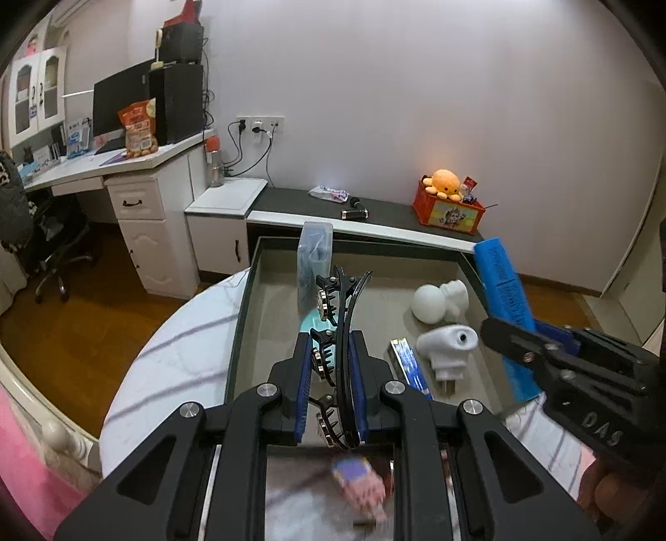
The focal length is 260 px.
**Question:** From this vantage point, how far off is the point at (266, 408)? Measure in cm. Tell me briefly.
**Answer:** About 6.8 centimetres from the camera.

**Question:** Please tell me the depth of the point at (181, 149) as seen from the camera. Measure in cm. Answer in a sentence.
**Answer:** The camera is 85.1 centimetres from the point at (181, 149).

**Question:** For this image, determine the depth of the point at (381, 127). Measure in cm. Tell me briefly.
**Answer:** About 107.7 centimetres.

